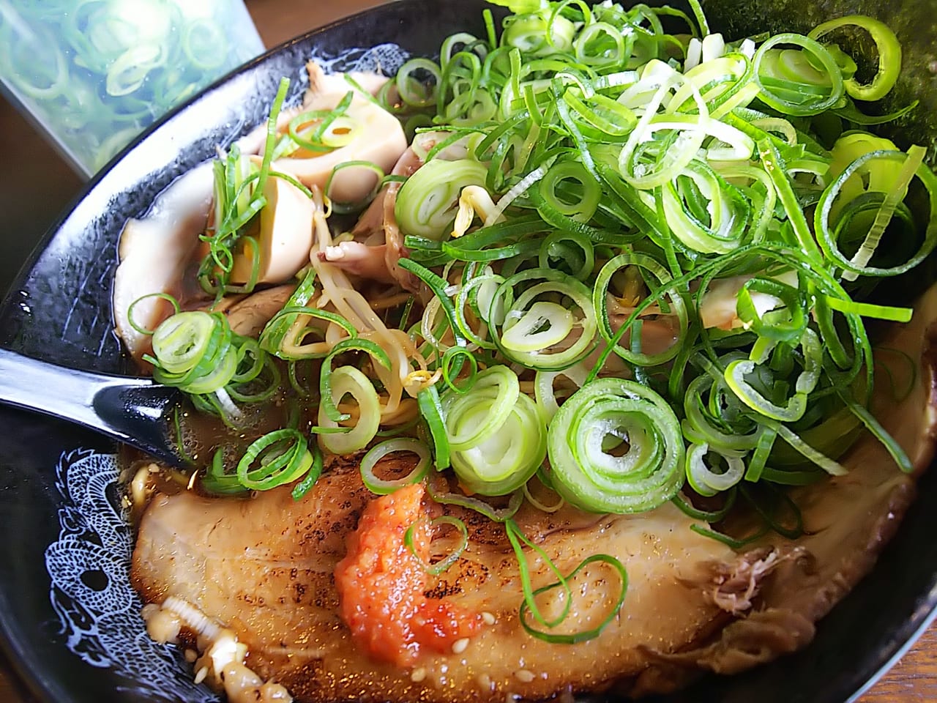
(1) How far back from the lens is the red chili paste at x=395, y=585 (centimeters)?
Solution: 15.8 centimeters
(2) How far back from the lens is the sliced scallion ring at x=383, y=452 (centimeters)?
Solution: 17.7 centimeters
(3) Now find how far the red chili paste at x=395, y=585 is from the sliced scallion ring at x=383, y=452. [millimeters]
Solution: 29 millimeters
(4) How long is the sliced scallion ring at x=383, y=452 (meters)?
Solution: 0.014 meters
